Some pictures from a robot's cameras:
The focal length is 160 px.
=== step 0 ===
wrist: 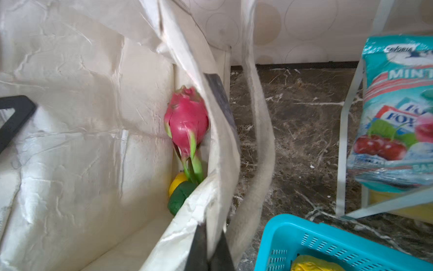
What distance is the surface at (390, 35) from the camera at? approx. 195 mm
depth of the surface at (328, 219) approx. 299 mm
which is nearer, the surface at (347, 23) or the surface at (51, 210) the surface at (51, 210)
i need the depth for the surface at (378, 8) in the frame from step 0 approx. 197 mm
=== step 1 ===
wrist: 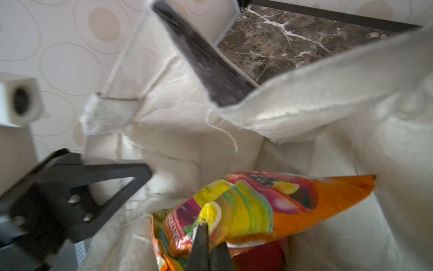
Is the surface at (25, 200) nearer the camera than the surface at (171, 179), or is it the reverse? the surface at (25, 200)
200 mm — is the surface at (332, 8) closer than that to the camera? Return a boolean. false
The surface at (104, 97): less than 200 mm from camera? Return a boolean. true
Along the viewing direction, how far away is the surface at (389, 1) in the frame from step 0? approx. 188 mm
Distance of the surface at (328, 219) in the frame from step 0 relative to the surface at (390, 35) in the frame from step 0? approx. 266 mm
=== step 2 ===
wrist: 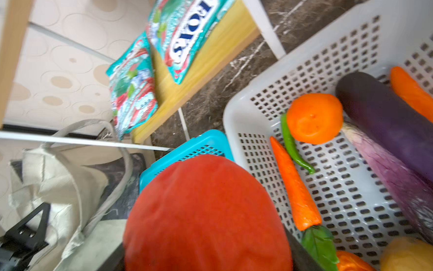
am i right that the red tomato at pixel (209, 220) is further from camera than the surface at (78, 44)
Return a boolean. false
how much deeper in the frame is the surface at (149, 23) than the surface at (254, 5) approx. 112 mm
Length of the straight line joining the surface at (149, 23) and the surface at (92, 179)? approx. 268 mm
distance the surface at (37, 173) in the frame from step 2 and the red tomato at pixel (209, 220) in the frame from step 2 approx. 495 mm
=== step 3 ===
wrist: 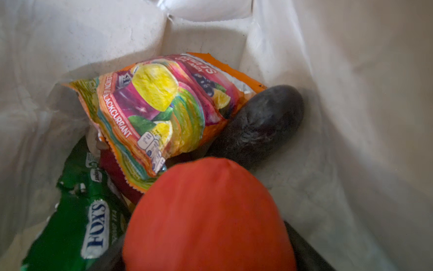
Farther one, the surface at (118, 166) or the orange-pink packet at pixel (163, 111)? the surface at (118, 166)
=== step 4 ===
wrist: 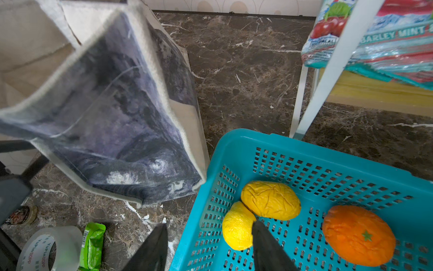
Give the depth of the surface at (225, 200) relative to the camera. approx. 257 mm
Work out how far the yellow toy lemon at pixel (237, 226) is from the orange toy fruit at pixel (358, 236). approx. 144 mm
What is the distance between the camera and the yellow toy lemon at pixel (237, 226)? approx. 230 mm
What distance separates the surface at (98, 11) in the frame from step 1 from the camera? approx. 319 mm
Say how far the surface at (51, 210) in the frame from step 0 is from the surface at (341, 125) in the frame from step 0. approx. 488 mm
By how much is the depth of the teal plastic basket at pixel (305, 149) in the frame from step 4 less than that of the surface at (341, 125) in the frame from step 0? 154 mm
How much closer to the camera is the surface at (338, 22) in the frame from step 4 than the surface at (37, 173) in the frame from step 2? 199 mm
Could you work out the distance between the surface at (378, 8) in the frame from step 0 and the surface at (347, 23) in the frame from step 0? approx. 212 mm
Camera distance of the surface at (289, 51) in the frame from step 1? approx. 367 mm
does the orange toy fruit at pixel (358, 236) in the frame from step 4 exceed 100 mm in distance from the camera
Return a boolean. true
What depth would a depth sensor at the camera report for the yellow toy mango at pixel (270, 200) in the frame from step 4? approx. 232 mm
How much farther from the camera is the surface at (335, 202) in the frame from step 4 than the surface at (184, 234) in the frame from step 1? 149 mm
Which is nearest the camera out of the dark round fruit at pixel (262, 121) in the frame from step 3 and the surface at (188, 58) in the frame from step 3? the dark round fruit at pixel (262, 121) in the frame from step 3
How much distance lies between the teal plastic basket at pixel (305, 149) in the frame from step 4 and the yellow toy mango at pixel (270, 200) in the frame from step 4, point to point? approx. 82 mm
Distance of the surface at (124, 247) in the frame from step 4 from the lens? approx. 301 mm
